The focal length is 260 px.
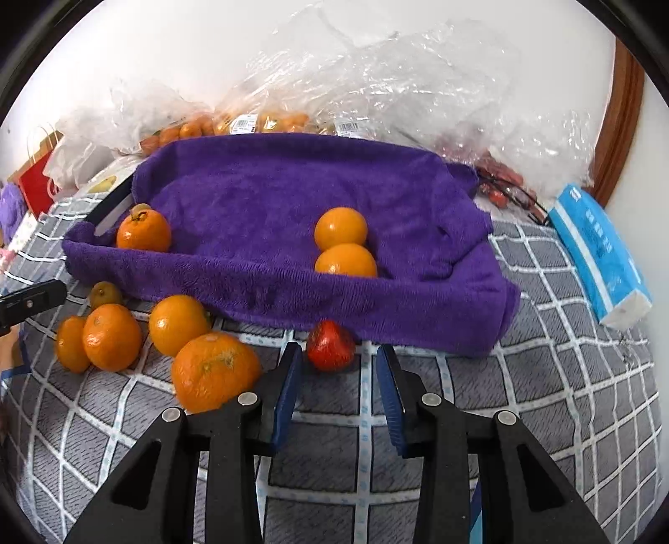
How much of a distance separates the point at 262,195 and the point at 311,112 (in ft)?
0.64

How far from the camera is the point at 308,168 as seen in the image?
9.89 inches

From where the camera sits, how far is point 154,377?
10.6 cm

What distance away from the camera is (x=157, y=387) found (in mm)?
103

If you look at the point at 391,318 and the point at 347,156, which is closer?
the point at 391,318

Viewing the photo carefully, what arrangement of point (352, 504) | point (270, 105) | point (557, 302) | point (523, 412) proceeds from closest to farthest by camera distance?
1. point (352, 504)
2. point (523, 412)
3. point (557, 302)
4. point (270, 105)

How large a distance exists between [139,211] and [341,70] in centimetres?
31.5

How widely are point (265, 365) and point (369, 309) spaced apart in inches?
2.32

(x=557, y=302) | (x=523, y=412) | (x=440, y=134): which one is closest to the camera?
(x=523, y=412)

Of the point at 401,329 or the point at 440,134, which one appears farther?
the point at 440,134

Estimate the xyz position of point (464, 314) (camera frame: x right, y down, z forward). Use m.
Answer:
(0.062, 0.015, 0.116)

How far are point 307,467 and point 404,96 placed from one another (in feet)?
1.09

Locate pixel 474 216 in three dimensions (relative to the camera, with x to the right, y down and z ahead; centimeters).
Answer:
(8.9, -4.5, 14.9)

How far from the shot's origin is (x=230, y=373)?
0.09 meters

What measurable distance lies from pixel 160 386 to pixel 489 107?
36.2 cm

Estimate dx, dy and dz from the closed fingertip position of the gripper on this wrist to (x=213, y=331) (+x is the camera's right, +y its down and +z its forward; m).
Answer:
(-0.072, -0.011, 0.002)

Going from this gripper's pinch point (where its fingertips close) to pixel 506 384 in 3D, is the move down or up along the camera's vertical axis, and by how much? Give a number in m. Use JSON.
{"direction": "down", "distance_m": 0.020}

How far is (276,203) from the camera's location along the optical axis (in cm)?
20.5

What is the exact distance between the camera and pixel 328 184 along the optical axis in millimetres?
231

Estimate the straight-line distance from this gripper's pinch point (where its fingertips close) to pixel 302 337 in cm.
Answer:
2.2

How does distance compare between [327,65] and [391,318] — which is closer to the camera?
[391,318]

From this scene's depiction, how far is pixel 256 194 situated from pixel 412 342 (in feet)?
0.59

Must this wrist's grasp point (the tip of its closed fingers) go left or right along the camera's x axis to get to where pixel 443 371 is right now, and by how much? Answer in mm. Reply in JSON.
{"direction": "right", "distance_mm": 54}

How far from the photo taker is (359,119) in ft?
0.88

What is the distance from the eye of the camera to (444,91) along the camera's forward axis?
203 mm

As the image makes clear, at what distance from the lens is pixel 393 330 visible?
4.95 inches

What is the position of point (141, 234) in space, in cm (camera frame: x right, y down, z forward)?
(-12.8, -3.3, 12.9)
